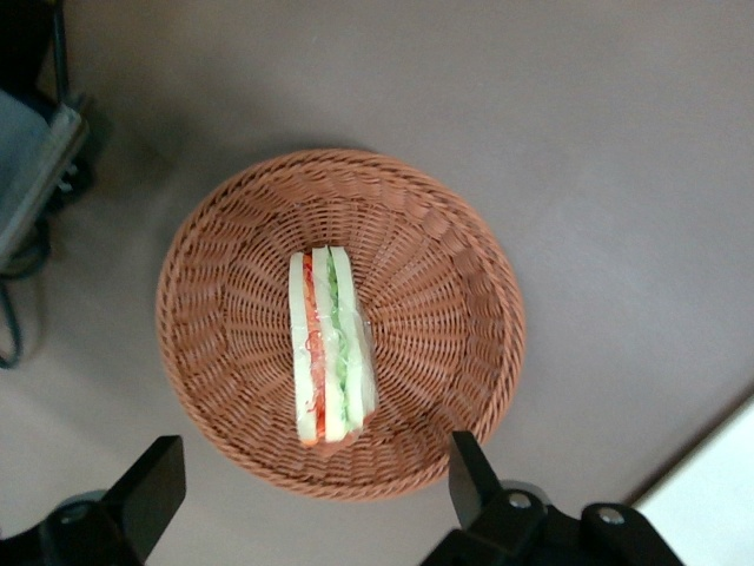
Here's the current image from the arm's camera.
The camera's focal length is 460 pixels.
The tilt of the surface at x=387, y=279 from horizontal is 4°.
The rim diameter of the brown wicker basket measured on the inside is 272 mm.
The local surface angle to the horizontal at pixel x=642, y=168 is 0°.
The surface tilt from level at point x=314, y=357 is 43°.
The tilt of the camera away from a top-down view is 14°.
